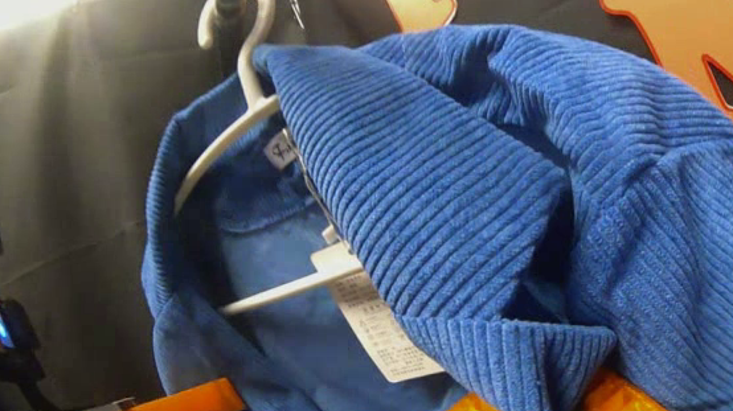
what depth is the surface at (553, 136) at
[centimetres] 13.6 centimetres
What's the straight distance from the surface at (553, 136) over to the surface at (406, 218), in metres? 0.064 metres
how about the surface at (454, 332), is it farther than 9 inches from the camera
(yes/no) no
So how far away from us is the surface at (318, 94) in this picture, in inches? 5.9 inches
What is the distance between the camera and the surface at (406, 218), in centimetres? 12.1 centimetres
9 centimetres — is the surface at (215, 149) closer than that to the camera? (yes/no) no
